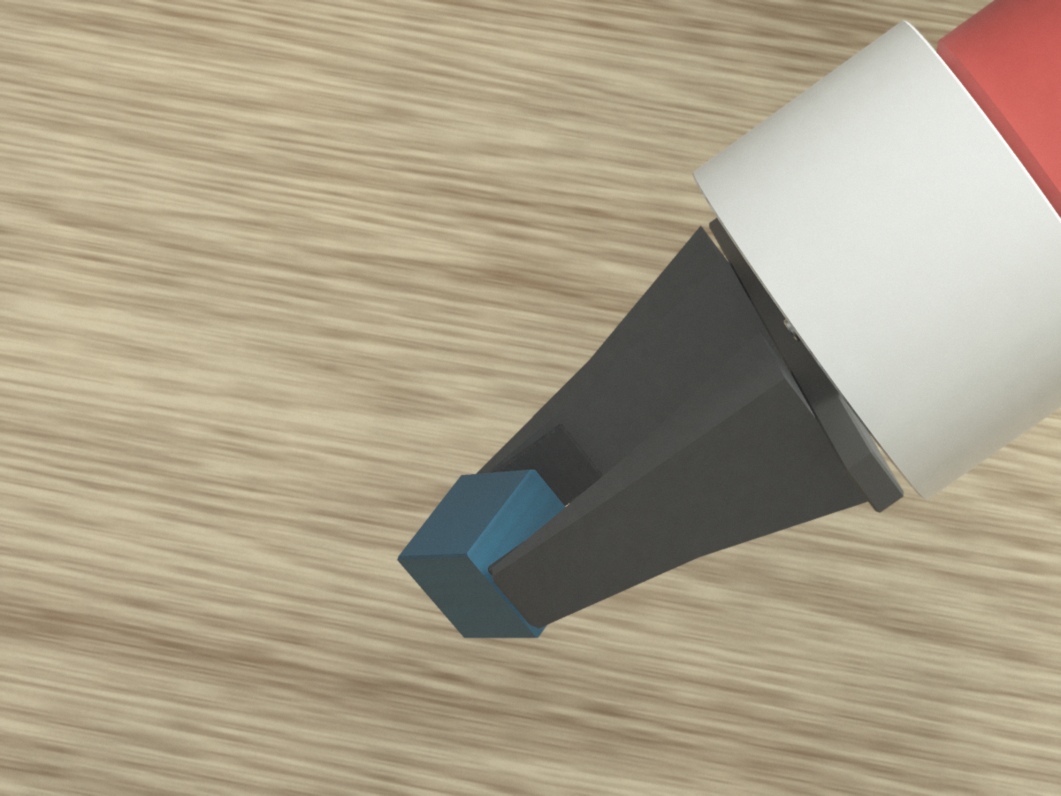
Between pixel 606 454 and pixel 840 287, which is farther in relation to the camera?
pixel 606 454

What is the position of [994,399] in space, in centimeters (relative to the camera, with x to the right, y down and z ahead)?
(8.5, 0.0, 49.4)

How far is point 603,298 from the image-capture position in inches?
31.39

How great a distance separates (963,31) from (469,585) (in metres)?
0.14

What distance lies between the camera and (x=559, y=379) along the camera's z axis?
0.78m

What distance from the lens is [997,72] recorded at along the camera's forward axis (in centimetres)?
49.2

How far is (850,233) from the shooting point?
48.5cm

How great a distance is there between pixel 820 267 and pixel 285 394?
0.32 m

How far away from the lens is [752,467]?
0.49m

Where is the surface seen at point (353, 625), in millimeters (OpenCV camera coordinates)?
(-49, 62, 739)

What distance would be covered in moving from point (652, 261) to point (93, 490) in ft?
0.59

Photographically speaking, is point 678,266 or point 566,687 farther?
point 566,687

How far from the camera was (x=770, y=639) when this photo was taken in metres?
0.74

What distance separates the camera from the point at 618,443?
54.8 centimetres

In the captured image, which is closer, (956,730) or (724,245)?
(724,245)

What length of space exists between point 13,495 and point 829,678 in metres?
0.23

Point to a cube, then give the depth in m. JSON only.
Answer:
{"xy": [475, 544], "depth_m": 0.516}

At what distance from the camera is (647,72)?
84.1cm
